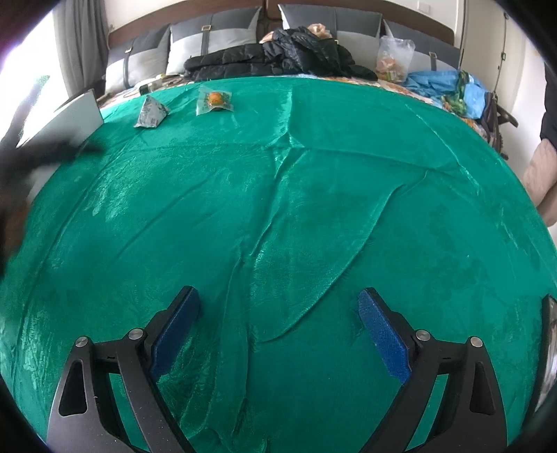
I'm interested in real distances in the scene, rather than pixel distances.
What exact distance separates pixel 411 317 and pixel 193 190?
19.1 cm

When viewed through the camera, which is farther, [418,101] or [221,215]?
[418,101]

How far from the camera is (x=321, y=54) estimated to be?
63.0cm

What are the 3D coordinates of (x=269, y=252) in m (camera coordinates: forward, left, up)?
(0.135, 0.004, -0.014)

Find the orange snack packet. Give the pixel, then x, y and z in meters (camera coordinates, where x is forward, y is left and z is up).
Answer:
[214, 100], at (0.280, 0.094, 0.203)

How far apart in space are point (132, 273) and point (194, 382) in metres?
0.087

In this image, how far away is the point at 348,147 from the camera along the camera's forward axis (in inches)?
8.32

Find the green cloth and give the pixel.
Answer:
[313,195]

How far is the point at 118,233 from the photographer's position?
0.148 meters

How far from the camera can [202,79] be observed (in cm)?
68.6

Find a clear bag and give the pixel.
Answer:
[395,59]

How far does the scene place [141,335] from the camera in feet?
0.217

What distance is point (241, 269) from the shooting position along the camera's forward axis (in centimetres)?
12.8

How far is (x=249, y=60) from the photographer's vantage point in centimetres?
72.9

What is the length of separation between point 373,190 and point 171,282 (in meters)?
0.172

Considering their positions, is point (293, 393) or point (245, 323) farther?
point (245, 323)

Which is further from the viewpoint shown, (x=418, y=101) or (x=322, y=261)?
(x=418, y=101)

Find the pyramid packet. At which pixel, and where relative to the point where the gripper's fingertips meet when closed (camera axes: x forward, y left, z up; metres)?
(150, 112), offset (0.131, 0.198, 0.224)

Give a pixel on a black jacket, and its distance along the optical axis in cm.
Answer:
[279,56], 70.5 cm

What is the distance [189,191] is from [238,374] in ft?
0.479

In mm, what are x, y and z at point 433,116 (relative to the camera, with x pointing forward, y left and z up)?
(323, -345, 249)

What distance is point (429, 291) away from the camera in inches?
4.43
